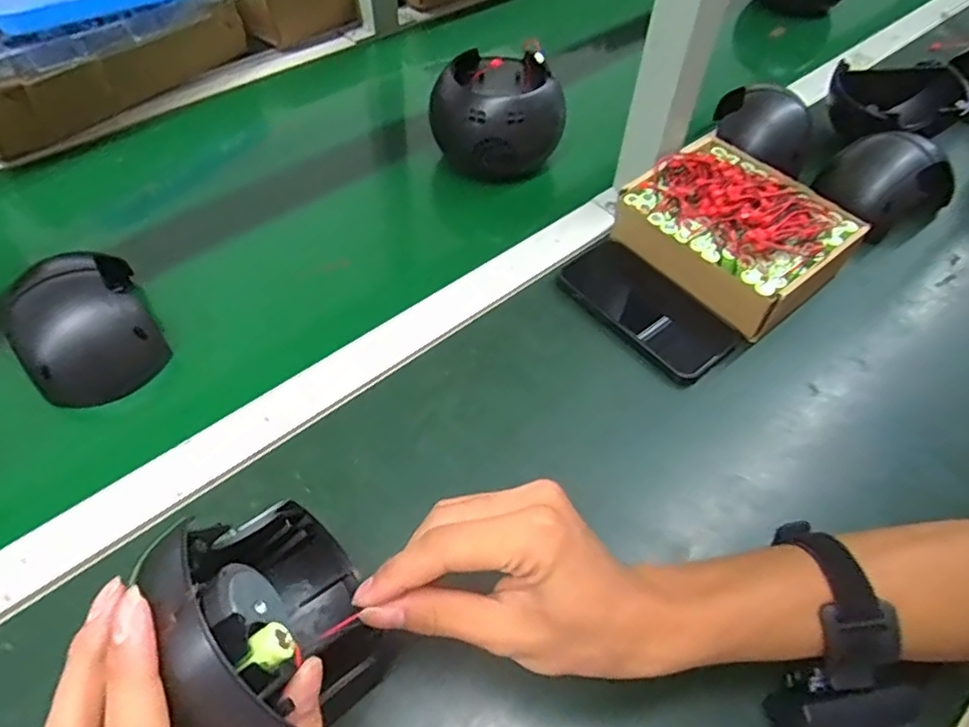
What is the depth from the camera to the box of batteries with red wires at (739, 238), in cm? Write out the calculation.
Edge pixels: (647, 171), (813, 295)
Physical span across the view ≈ 18.0 cm
Apparent span = √((813 - 647)² + (295 - 171)²) = 207 px
Focal length ≈ 620 px
Distance from the camera = focal length · physical span / apparent span = 620 · 18.0 / 207 = 53.9 cm
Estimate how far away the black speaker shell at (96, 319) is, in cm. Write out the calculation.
Edge pixels: (45, 258), (117, 399)
Physical span across the view ≈ 11.7 cm
Apparent span = √((117 - 45)² + (399 - 258)²) = 158 px
Distance from the camera = focal length · physical span / apparent span = 620 · 11.7 / 158 = 45.9 cm
